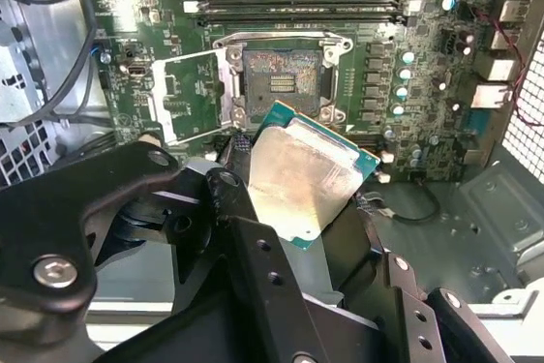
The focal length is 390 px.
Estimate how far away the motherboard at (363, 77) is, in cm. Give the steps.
Physical size ≈ 30.2 cm
Edge pixels: (100, 77), (513, 77)
Apparent size = 513 - 100 = 413 px
Distance = focal length · physical size / apparent size = 390 · 30.2 / 413 = 28.5 cm
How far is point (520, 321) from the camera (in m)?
0.230
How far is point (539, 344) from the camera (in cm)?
24.2
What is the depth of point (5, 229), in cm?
6.2
